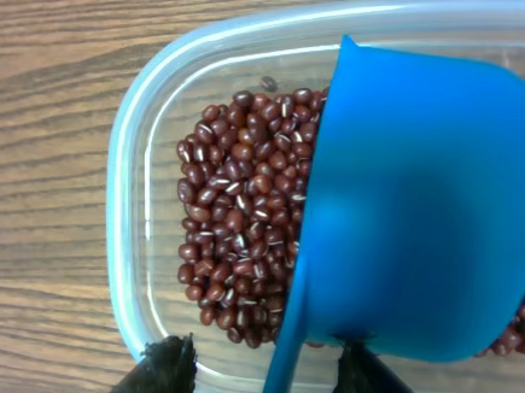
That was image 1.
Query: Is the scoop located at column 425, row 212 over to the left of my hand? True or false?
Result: false
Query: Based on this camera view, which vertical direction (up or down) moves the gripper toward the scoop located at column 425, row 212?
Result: up
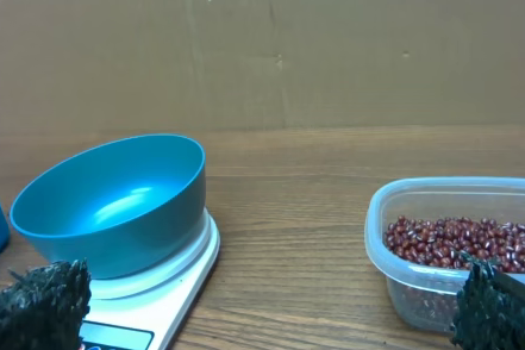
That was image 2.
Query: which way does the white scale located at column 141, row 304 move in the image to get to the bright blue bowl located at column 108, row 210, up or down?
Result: up
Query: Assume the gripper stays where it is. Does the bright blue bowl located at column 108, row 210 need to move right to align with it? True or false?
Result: true
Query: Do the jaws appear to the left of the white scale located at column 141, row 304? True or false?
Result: false
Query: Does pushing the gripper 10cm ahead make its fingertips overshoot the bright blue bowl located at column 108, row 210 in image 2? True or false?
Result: false
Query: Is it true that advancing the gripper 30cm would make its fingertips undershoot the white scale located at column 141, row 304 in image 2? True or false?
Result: false
